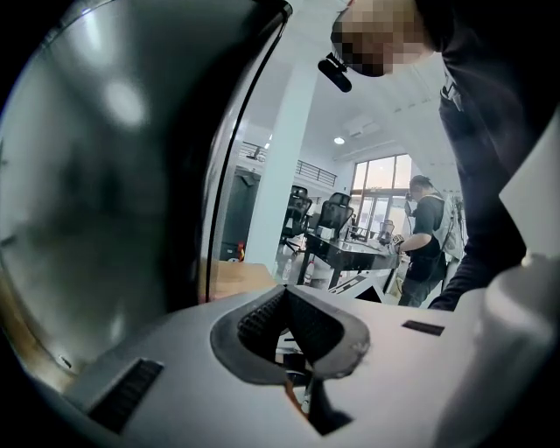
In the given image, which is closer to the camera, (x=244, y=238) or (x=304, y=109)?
(x=304, y=109)

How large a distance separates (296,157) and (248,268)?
0.82 m

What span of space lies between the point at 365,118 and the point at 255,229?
6.04 metres

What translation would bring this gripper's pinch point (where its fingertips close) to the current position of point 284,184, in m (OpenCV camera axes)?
(0.010, -0.312, 0.839)

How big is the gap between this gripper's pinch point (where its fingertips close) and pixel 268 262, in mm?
957

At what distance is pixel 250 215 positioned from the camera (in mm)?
1360

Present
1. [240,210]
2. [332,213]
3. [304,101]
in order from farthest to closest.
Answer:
[332,213], [240,210], [304,101]

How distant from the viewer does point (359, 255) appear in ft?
2.96

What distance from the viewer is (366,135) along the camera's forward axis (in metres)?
4.73

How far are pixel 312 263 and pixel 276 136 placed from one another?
124.9cm

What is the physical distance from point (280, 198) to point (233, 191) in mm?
597

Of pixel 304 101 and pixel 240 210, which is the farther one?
pixel 240 210

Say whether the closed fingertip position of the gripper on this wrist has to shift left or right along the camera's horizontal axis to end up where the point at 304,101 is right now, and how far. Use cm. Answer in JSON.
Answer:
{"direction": "right", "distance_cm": 18.0}

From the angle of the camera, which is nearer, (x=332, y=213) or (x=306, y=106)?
(x=306, y=106)

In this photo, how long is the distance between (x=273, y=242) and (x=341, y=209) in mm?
1233

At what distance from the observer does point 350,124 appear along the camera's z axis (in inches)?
174.98

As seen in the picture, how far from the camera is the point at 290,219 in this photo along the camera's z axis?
219.7cm

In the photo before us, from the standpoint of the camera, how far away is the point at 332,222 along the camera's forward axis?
185.5 centimetres

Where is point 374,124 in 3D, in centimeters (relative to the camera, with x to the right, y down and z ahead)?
(372.8, -386.2, 404.3)

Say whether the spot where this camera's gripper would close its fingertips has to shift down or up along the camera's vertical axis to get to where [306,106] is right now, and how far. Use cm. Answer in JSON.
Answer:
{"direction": "up", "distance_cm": 99.7}

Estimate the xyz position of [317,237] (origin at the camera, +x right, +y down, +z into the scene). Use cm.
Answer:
(31.9, 16.8, 118.5)

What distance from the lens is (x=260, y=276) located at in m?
0.53

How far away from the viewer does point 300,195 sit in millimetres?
2076

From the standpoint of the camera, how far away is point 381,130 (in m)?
4.18

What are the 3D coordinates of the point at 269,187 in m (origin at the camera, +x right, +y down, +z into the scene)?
(-0.095, -0.225, 0.920)

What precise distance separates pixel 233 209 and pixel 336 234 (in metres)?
1.49

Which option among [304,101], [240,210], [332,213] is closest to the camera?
[304,101]
